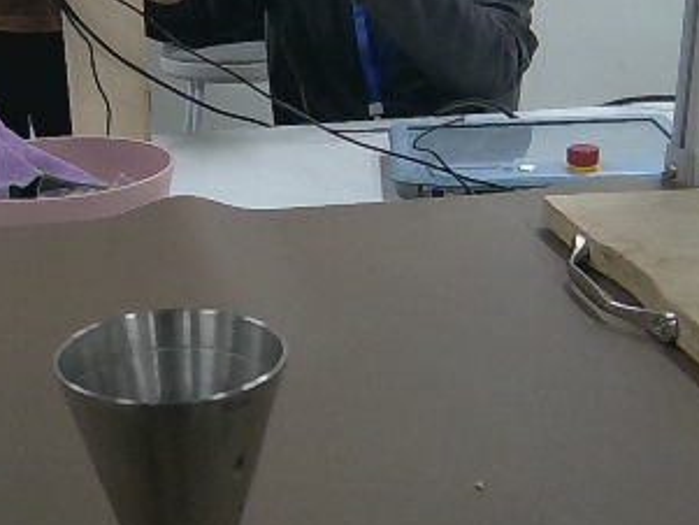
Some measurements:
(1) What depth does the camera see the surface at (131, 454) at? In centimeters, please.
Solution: 20.0 centimeters.
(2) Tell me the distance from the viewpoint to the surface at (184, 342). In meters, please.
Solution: 0.235 meters.
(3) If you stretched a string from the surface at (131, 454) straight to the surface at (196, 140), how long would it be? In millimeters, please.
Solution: 1153 millimeters.
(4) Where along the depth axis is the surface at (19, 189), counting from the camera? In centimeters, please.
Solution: 76.7 centimeters.
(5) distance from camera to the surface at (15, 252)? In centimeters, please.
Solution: 61.9 centimeters.
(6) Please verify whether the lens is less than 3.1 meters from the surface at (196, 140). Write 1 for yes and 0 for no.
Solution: 1
